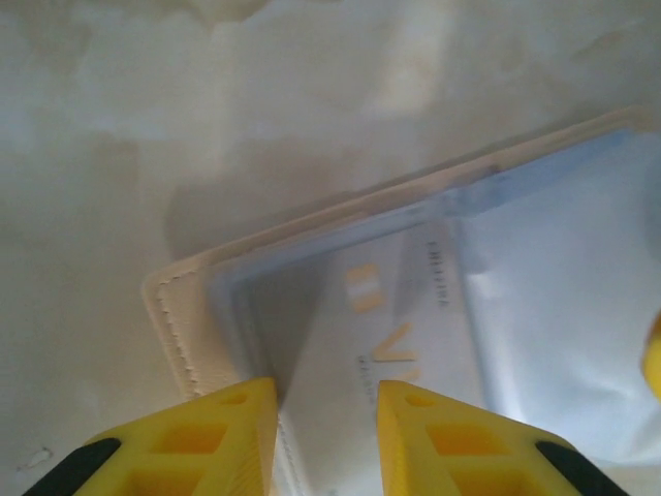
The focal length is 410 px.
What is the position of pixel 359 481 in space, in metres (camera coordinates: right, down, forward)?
(0.010, 0.063, 0.110)

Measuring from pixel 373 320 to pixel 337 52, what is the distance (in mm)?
71

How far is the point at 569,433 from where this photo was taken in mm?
129

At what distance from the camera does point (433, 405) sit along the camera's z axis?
7.7 cm

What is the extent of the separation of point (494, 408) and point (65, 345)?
11.7cm

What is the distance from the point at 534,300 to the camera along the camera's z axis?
4.82 inches

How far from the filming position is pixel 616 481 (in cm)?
14.6

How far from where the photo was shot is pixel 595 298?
0.423ft

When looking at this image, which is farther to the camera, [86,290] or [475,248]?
[475,248]

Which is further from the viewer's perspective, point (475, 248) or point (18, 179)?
point (475, 248)

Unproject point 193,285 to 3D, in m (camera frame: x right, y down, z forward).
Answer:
(-0.032, 0.008, 0.100)

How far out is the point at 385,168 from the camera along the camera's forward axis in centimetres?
11.3

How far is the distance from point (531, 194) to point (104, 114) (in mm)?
117

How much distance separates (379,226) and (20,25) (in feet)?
0.305

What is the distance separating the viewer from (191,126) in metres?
0.097

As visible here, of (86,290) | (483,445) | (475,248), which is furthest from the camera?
(475,248)

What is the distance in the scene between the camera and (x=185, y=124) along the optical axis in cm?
9.7
